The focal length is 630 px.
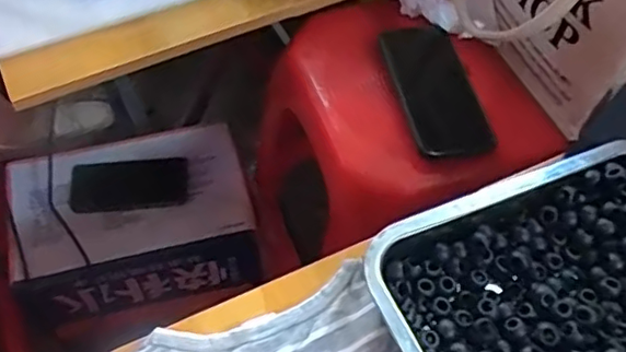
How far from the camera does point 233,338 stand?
422 millimetres

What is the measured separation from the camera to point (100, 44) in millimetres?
633

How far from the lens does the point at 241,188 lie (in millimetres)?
878

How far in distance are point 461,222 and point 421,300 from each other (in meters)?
0.062

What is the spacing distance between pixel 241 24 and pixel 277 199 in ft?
1.425

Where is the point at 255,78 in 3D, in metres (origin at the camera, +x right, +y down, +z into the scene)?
(-0.091, -0.149, 0.985)

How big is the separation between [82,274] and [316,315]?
494 mm

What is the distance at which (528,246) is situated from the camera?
451 millimetres

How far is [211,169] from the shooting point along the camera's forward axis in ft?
2.927

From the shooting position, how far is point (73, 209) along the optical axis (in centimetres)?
85.2

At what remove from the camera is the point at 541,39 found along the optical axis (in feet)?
2.004

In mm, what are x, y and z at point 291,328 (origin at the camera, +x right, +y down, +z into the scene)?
(-15, 105, 429)

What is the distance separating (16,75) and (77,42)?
2.72 inches

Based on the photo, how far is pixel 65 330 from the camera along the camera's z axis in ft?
2.933

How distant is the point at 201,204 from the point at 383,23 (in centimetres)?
34.8

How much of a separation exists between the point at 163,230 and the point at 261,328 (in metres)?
0.455

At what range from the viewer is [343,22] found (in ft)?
2.308

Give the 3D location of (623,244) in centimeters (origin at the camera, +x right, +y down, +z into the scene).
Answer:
(21.1, 4.8, 44.4)
